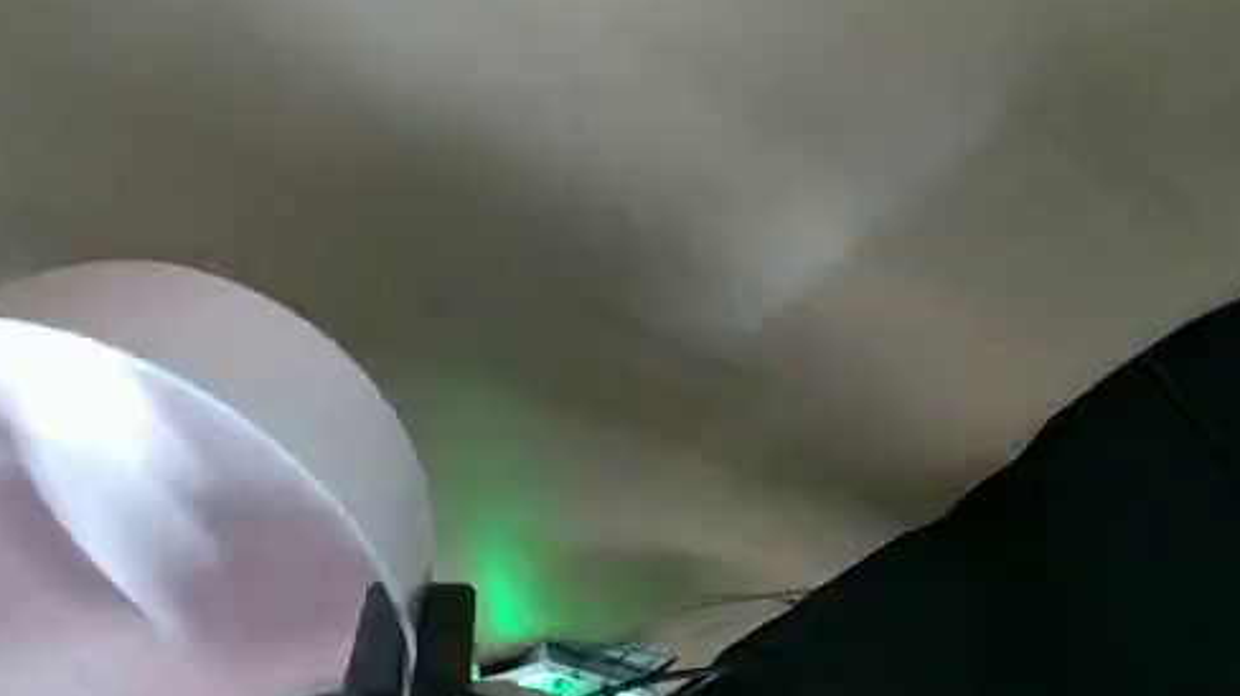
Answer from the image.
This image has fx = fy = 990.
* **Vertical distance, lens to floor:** 32.6 cm
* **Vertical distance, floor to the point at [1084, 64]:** 0.0 cm
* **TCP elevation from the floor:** 25.6 cm
